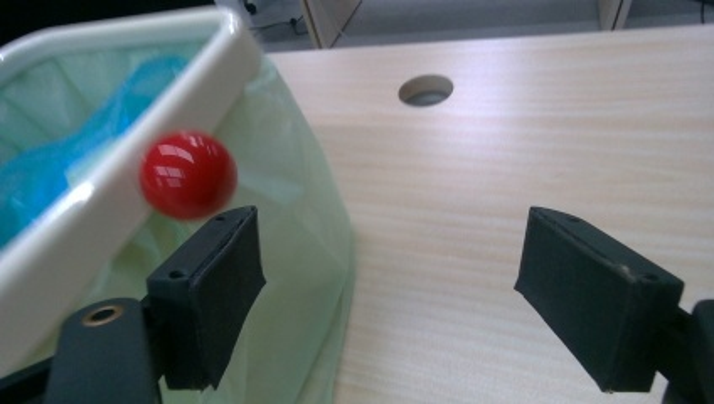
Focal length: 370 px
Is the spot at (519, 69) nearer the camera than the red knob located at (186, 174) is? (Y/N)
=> N
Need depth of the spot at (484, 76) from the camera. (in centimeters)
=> 32.9 cm
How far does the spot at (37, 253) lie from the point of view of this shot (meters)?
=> 0.070 m
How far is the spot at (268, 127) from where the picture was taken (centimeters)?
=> 14.9 cm
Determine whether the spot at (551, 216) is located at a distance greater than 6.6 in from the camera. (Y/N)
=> N
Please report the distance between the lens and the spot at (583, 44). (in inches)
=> 12.8 in
